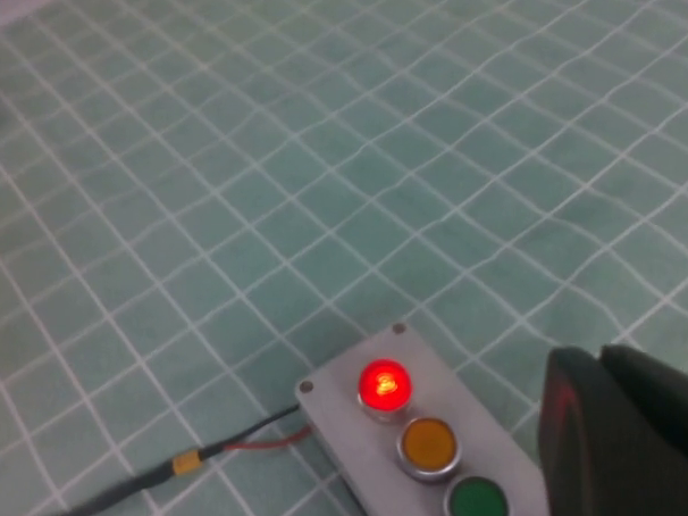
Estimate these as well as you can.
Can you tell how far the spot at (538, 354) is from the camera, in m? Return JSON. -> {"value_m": 0.419}
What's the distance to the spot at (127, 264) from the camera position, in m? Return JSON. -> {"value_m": 0.502}
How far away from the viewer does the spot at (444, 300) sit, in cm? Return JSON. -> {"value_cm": 44.9}
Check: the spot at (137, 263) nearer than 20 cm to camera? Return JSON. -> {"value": false}
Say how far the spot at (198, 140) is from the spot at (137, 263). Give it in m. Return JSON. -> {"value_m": 0.129}
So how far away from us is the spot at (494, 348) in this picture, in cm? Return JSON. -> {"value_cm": 42.4}
